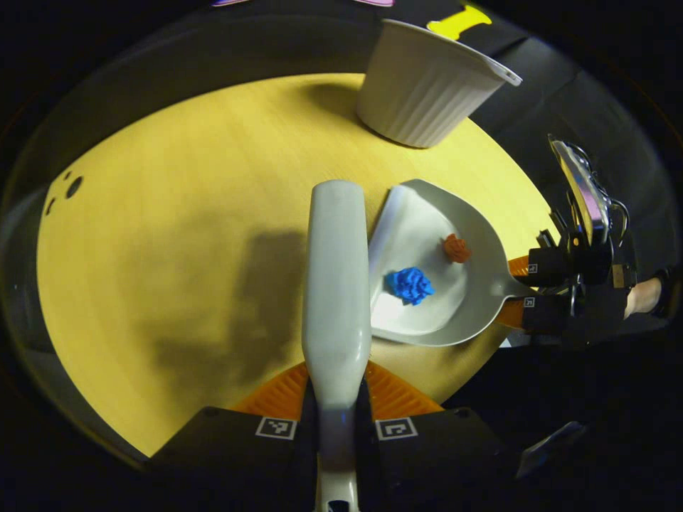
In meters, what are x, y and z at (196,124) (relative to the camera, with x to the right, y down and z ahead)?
(-0.224, -0.238, 0.247)

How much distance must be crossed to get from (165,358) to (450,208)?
1.287 ft

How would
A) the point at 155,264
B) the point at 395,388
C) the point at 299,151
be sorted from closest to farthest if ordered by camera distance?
the point at 395,388, the point at 155,264, the point at 299,151

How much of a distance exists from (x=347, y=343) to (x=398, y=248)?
0.547 feet

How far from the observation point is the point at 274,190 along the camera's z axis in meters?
0.24

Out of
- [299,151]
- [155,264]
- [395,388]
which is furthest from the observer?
[299,151]

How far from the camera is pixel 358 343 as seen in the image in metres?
0.10

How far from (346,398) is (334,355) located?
2.8 centimetres

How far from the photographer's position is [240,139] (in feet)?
0.83

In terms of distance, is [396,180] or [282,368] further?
[396,180]

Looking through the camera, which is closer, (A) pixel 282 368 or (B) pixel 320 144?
(A) pixel 282 368

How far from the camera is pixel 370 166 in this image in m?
0.29

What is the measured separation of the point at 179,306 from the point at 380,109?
381 mm

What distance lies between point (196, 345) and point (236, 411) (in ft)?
0.51

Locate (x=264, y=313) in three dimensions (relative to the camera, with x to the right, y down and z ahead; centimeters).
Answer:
(-7.4, 6.3, 20.5)

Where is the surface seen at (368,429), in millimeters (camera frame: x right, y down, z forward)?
(13, 83, 69)

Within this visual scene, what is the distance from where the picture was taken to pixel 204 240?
21.0cm

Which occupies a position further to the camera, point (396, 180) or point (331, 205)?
point (396, 180)

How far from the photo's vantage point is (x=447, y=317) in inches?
9.27

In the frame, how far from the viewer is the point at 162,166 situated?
0.708 ft

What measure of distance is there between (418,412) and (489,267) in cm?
22.3

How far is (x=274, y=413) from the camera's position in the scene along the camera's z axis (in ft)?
0.26

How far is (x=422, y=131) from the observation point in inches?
10.72
